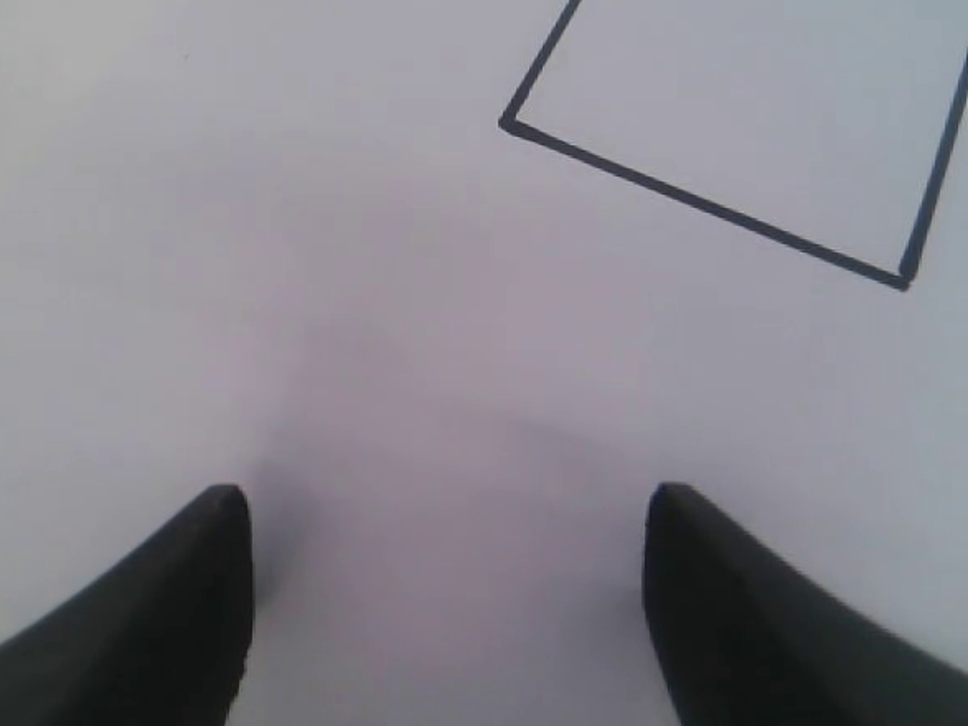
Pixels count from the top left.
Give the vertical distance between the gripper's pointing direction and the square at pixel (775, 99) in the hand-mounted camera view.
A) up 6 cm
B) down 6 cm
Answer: A
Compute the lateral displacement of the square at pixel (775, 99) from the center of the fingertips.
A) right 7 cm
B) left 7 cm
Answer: A
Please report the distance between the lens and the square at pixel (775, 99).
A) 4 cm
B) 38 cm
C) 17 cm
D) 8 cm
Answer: C
